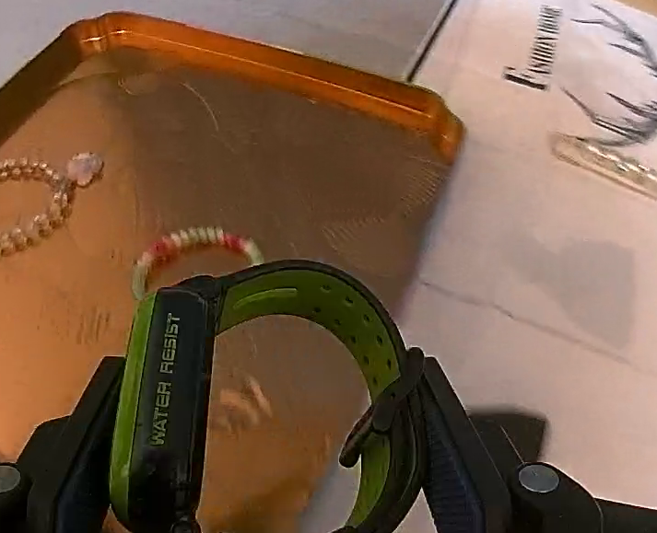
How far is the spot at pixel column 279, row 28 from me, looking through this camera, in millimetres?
Approx. 349mm.

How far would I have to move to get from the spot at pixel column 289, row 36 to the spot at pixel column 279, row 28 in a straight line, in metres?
Approx. 0.013m.

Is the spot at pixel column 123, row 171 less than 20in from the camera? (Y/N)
Y.

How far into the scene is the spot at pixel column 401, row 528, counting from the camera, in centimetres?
Approx. 18.2cm.

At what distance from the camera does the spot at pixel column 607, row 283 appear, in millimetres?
Approx. 245mm.

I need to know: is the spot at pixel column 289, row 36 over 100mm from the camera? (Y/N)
Y.

